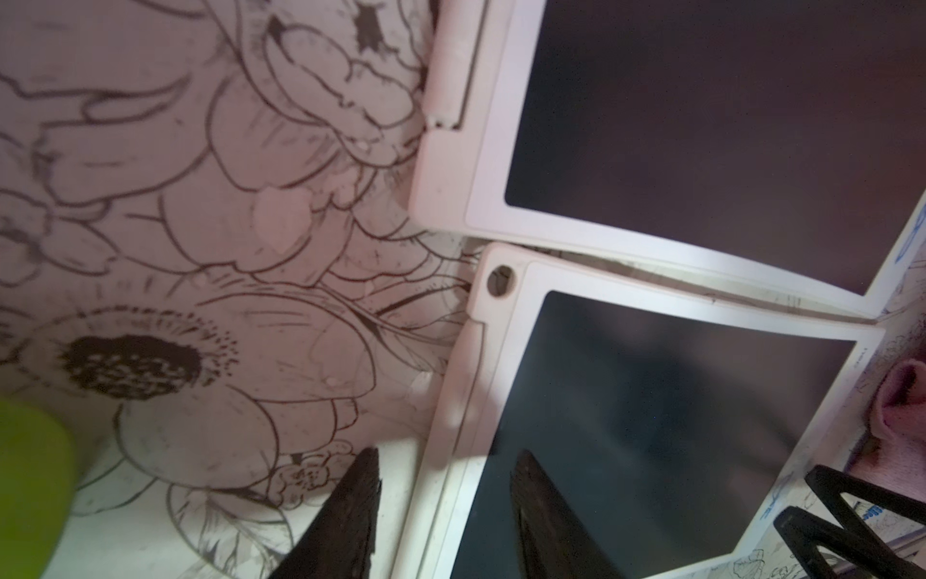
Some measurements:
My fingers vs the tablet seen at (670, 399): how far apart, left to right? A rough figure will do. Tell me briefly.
For the tablet seen at (670, 399): 9cm to the right.
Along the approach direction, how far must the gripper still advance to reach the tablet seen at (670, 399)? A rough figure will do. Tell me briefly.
Still 3cm.
